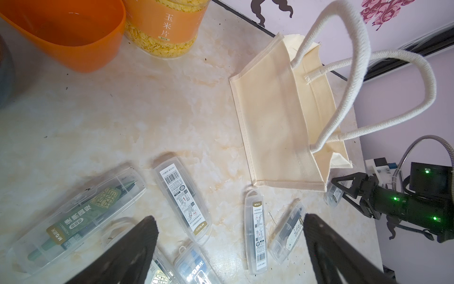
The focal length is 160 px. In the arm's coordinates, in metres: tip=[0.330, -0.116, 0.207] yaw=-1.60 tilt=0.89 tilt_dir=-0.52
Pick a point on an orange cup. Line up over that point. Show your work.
Orange cup: at (66, 32)
Where the gripper would land: (170, 202)
Offset right in the picture ≈ -0.167 m
Offset up in the picture ≈ 0.224 m
Picture right, in the arm's axes = (cos(yaw), sin(yaw)) = (cos(-1.60), sin(-1.60)) = (-0.029, -1.000)
Picture up, in the arm's axes = (-sin(yaw), cos(yaw)) = (1.000, -0.029)
Move = offset right × picture right + offset up × picture up = -0.167 × (-0.029, -1.000) + 0.224 × (1.000, -0.029) = (0.229, 0.161) m
Target = tip + move = (0.330, -0.116) + (0.229, 0.161) = (0.559, 0.045) m
Length of the move = √(0.229² + 0.161²) = 0.280 m
Lined up before the move (within 0.02 m)? 0.280 ≥ 0.02, so no
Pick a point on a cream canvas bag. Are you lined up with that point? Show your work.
Cream canvas bag: at (277, 122)
Where the gripper would land: (170, 202)
Offset right in the picture ≈ 0.147 m
Offset up in the picture ≈ 0.118 m
Picture right, in the arm's axes = (cos(yaw), sin(yaw)) = (cos(-1.60), sin(-1.60)) = (-0.029, -1.000)
Picture up, in the arm's axes = (-sin(yaw), cos(yaw)) = (1.000, -0.029)
Move = offset right × picture right + offset up × picture up = 0.147 × (-0.029, -1.000) + 0.118 × (1.000, -0.029) = (0.114, -0.150) m
Target = tip + move = (0.330, -0.116) + (0.114, -0.150) = (0.444, -0.266) m
Length of the move = √(0.114² + (-0.150)²) = 0.188 m
Lined up (within 0.02 m)? 0.188 ≥ 0.02, so no
